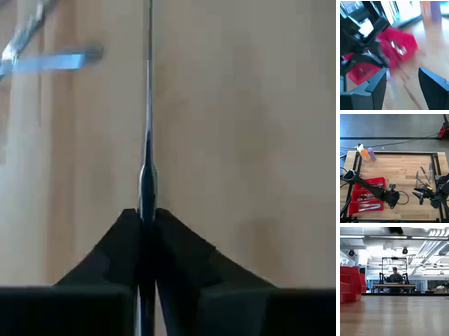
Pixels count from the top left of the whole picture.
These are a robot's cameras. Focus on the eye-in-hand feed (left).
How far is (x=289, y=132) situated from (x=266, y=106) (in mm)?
30

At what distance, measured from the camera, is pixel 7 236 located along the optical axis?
0.294m

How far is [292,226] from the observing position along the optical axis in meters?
0.253

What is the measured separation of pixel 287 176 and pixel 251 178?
0.091ft

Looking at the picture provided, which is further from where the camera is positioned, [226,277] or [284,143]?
[284,143]

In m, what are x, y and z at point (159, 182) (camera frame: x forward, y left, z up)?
(0.281, 0.009, -0.013)

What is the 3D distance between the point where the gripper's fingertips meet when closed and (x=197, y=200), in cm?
16.5

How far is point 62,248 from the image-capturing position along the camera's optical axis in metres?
0.280

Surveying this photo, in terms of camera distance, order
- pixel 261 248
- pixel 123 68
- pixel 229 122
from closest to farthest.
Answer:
pixel 261 248 < pixel 229 122 < pixel 123 68

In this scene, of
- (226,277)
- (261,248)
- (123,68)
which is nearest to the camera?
(226,277)

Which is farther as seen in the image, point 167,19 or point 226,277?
point 167,19

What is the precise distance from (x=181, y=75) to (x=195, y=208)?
13.4 centimetres

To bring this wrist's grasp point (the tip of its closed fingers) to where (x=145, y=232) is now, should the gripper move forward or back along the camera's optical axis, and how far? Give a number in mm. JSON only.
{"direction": "back", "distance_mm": 22}

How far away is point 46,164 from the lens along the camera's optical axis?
308 mm

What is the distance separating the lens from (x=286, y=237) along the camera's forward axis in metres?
0.252

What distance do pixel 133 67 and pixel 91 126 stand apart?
77mm

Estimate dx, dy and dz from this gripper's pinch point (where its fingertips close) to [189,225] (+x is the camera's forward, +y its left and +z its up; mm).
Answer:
(157, -25, -29)

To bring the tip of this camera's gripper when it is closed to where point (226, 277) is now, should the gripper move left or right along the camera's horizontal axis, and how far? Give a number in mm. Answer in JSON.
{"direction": "right", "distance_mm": 19}

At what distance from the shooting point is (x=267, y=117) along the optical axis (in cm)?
28.1

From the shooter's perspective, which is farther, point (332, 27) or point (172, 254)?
point (332, 27)

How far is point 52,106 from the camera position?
32.8 centimetres

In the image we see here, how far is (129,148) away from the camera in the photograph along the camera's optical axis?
296 millimetres

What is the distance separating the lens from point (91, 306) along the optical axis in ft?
0.108

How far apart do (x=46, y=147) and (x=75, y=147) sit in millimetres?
36

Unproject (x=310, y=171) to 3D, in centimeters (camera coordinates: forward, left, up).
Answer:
(26.3, -11.2, -0.3)

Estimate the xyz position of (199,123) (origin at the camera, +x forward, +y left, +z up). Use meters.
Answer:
(0.290, -0.028, 0.041)

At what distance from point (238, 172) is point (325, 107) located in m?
0.088
